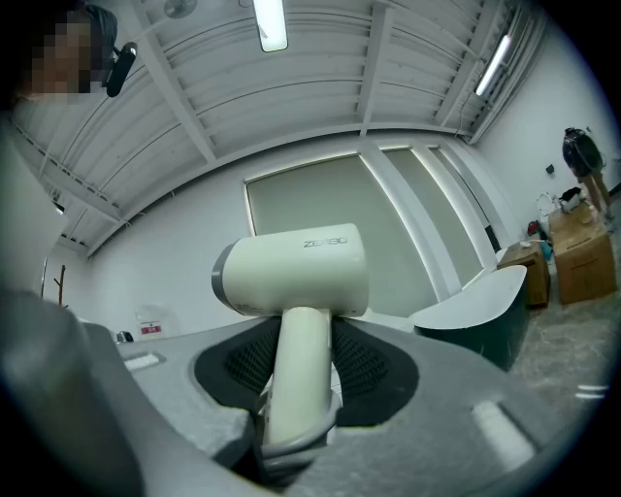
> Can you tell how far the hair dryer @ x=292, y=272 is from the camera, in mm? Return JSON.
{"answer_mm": 96}
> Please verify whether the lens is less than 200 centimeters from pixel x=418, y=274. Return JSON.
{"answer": true}
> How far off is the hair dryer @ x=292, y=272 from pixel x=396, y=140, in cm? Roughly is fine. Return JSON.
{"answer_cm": 246}
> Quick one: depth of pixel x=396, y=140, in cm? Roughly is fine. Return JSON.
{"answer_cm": 161}
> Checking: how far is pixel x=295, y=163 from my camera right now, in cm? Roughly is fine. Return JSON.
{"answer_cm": 165}
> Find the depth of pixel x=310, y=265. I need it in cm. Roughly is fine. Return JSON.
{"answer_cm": 10}
